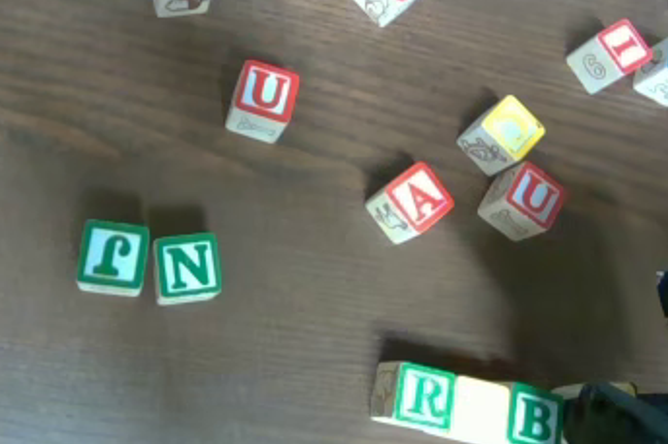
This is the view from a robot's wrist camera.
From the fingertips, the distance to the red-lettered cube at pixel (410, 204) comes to 25.2 centimetres.
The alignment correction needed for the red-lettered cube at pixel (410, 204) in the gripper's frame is 8.1 centimetres to the right and 7.7 centimetres down.
